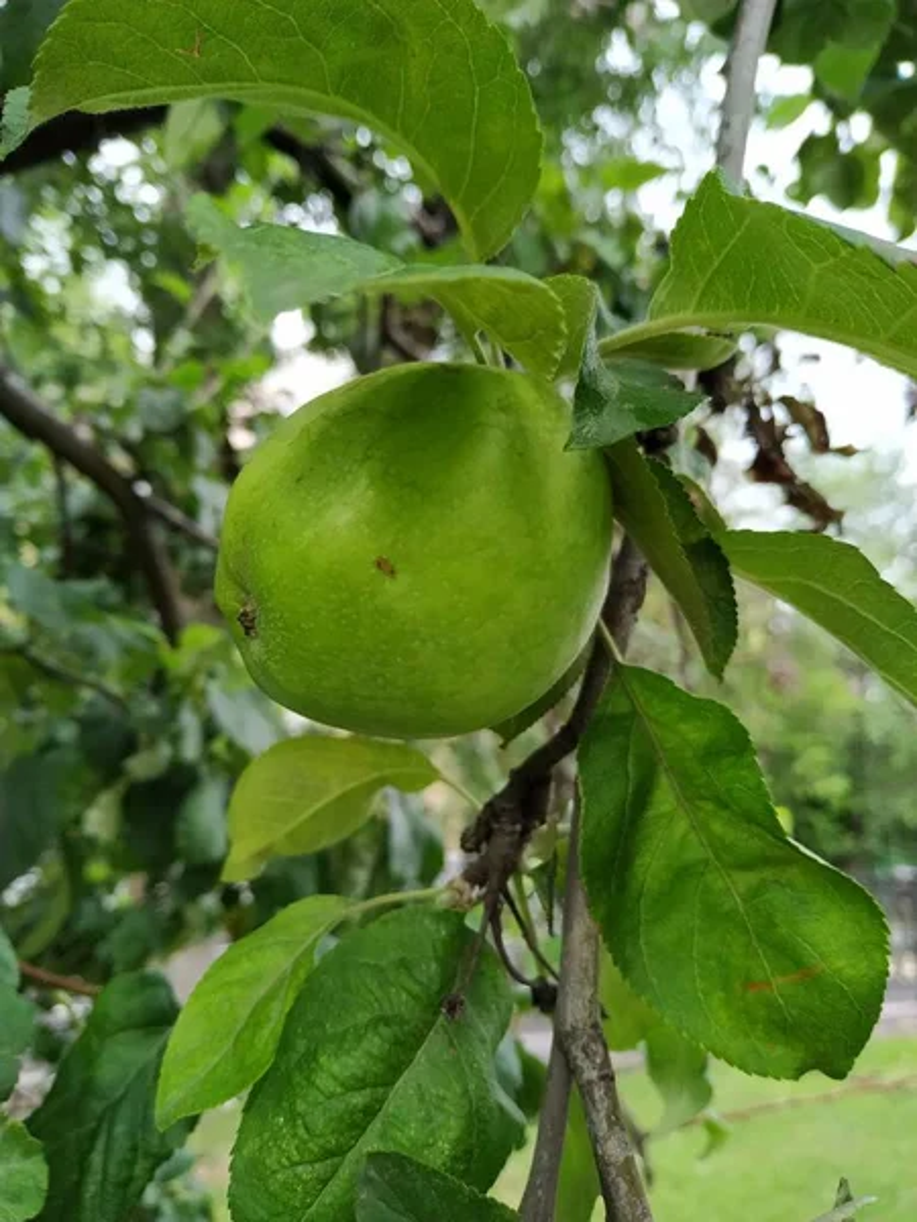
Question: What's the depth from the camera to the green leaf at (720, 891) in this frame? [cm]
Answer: 30.4 cm.

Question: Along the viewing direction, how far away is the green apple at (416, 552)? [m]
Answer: 0.285 m.

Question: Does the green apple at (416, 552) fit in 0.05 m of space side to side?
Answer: No.

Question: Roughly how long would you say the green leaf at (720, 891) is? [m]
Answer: 0.078 m.

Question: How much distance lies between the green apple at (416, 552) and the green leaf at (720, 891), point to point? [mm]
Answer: 82 mm.

